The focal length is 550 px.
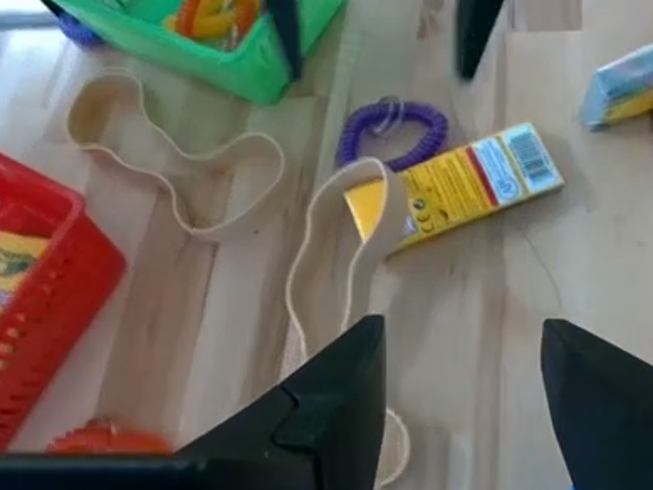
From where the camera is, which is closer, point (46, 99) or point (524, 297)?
point (524, 297)

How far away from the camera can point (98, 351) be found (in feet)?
0.929

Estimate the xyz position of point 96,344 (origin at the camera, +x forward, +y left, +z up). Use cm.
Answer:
(28.5, 11.1, -4.9)

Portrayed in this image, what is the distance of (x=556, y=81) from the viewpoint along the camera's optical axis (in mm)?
265

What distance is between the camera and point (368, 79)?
298mm

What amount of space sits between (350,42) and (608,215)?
0.171m

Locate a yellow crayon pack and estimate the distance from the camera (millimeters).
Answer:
[470,185], 243 millimeters

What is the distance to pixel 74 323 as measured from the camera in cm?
27.9

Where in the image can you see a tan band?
[326, 259]

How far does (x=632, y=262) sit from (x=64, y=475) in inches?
9.41

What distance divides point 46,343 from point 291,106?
16.6 centimetres

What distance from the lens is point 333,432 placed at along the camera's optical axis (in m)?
0.064

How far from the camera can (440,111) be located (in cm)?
27.8

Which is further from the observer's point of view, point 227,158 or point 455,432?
point 227,158

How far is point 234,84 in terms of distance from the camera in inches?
11.58

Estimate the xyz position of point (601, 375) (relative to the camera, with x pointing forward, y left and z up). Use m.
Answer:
(0.073, -0.040, -0.019)

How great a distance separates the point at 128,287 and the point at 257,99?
0.119m

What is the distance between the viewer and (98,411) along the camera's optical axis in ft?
0.891

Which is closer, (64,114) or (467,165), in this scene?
(467,165)
